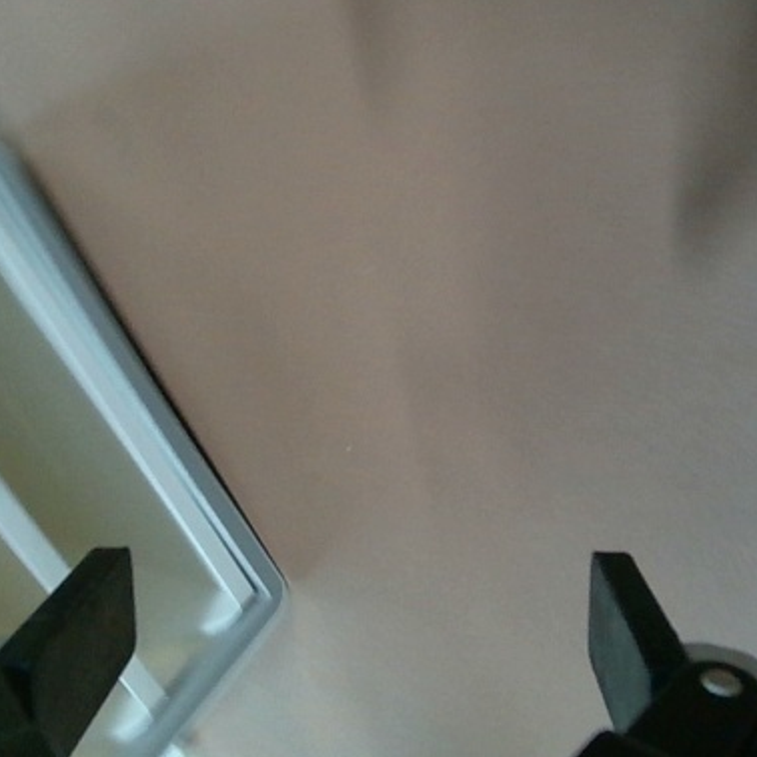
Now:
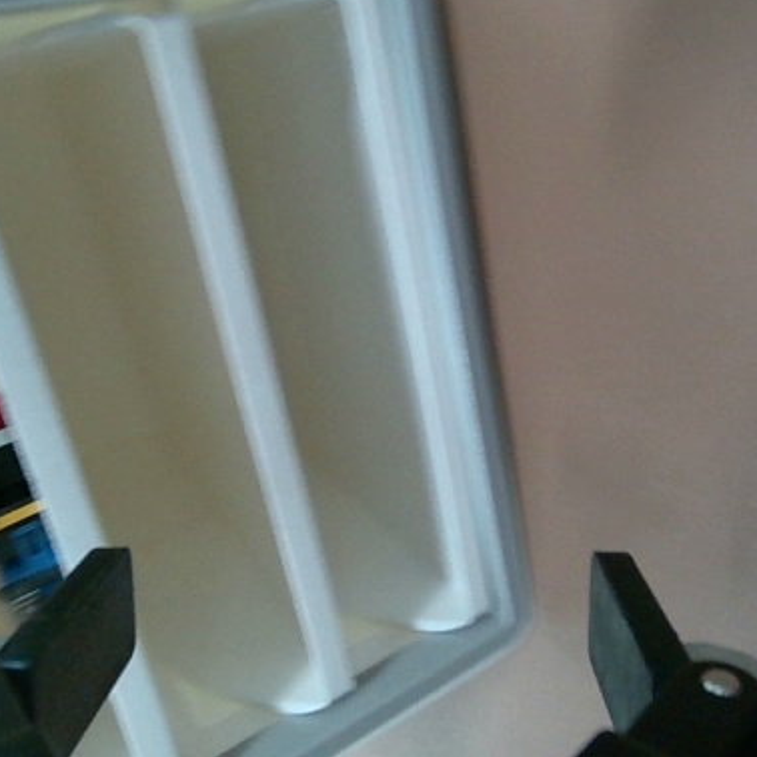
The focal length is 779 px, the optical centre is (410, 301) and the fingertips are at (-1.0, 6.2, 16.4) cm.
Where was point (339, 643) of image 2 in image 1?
[146, 670]
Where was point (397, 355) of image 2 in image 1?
[109, 438]
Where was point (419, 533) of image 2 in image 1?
[183, 563]
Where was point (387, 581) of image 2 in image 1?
[173, 609]
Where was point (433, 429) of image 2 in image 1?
[155, 483]
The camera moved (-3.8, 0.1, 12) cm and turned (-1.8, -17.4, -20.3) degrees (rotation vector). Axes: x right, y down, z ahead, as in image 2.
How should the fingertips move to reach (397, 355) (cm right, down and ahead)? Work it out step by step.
In image 1: (109, 438)
Lens distortion: small
Corrected for the turn = (109, 438) rotated by (1.8, 17.4, 20.3) degrees = (333, 340)
Disparity in x = 333 − 397 = -64 px
Pixels from centre = 333 − 410 = -77 px
Depth = (focal length × move right − pixels from centre × move ahead) ÷ disparity = (779 × (-3.8) − (-77) × 12) ÷ (-64) = (-2960.2 − (-924)) ÷ (-64) = -2036.2 ÷ (-64) = 31.8 cm
Right of the camera = (x − centre x) × depth ÷ focal length = (397 − 410) × 31.8 ÷ 779 = -0.5 cm
Down from the camera = (y − centre y) × depth ÷ focal length = (355 − 301) × 31.8 ÷ 779 = 2.2 cm
From the fingertips = (right, down, depth) − fingertips = (-0.5, 2.2, 31.8) − (-1.0, 6.2, 16.4) = (0.5, -4.0, 15.4) cm
If I closed now, would that point be between the fingertips? no
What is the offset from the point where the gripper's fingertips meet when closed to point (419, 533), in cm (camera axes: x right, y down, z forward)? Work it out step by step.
In image 1: (183, 563)
Lens distortion: small
Corrected for the turn = (183, 563) rotated by (1.8, 17.4, 20.3) degrees = (355, 474)
Disparity in x = 355 − 419 = -64 px
Pixels from centre = 355 − 410 = -55 px
Depth = (focal length × move right − pixels from centre × move ahead) ÷ disparity = (779 × (-3.8) − (-55) × 12) ÷ (-64) = (-2960.2 − (-660)) ÷ (-64) = -2300.2 ÷ (-64) = 35.9 cm
Right of the camera = (x − centre x) × depth ÷ focal length = (419 − 410) × 35.9 ÷ 779 = 0.4 cm
Down from the camera = (y − centre y) × depth ÷ focal length = (533 − 301) × 35.9 ÷ 779 = 10.7 cm
From the fingertips = (right, down, depth) − fingertips = (0.4, 10.7, 35.9) − (-1.0, 6.2, 16.4) = (1.4, 4.5, 19.5) cm
If I closed now, would that point be between the fingertips? no
